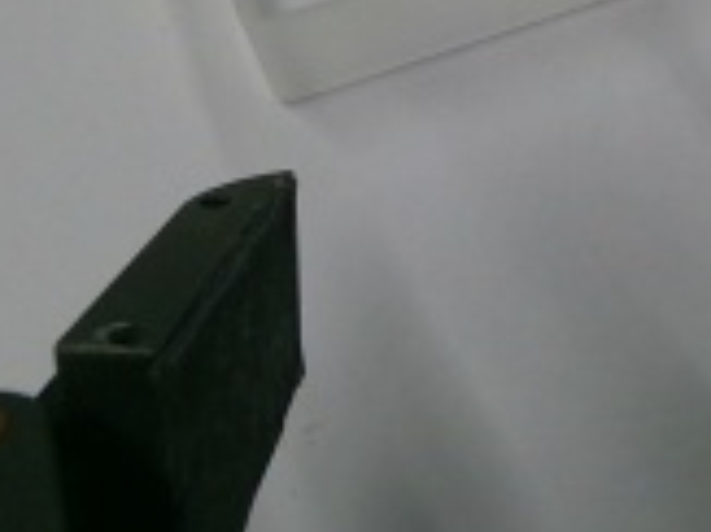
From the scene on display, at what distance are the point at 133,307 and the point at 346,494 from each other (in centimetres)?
5.7

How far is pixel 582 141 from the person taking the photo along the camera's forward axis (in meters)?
0.140

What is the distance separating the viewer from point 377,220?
140 millimetres

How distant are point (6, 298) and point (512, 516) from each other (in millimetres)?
78

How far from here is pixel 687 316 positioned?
124 mm

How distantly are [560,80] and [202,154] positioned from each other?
0.057 meters

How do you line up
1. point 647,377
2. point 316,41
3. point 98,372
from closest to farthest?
point 98,372 < point 647,377 < point 316,41

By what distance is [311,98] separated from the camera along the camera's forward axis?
15.3cm

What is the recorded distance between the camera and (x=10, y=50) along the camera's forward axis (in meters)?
0.169

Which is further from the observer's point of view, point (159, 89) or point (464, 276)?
point (159, 89)

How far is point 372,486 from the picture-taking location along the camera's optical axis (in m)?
0.122

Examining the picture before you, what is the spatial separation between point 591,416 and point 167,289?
66 millimetres

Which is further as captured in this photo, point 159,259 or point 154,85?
point 154,85

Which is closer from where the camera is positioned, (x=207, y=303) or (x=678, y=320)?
(x=207, y=303)

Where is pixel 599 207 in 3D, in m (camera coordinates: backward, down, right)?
(-0.134, -0.008, 0.036)

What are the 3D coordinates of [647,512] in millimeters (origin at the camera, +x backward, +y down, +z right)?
(-114, 30, 35)

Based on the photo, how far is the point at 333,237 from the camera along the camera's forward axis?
140 millimetres

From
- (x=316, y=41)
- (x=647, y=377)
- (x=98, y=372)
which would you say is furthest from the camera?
(x=316, y=41)

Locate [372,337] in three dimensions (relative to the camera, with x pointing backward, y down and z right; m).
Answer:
(-0.131, 0.009, 0.003)

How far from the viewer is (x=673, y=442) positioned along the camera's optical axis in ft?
0.384

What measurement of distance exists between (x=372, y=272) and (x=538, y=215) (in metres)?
0.025

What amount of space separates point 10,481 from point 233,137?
0.095 meters

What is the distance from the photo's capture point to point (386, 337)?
0.429 feet
